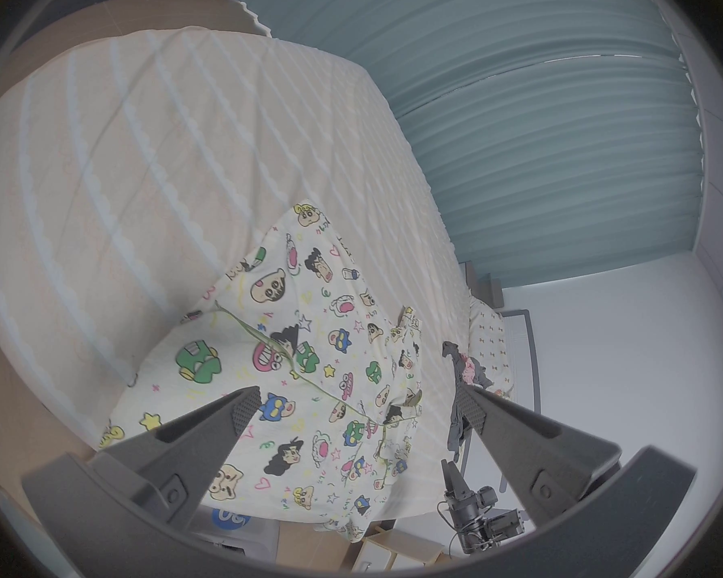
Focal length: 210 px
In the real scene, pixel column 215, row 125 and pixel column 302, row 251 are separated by 24 cm, point to point.
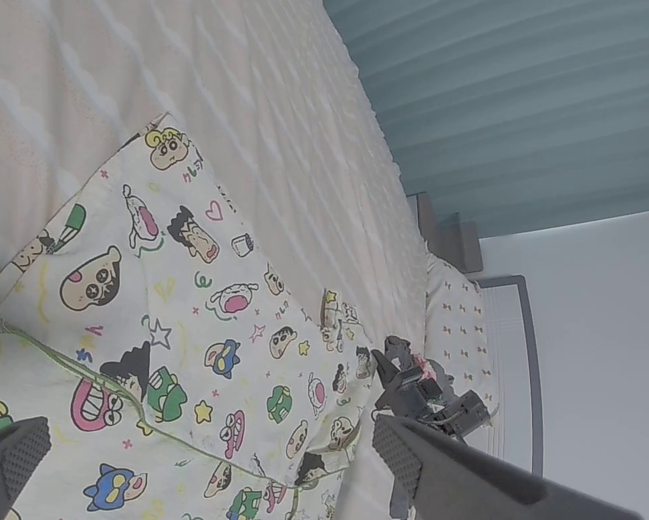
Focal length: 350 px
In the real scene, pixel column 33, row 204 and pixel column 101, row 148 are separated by 8 cm, point to point.
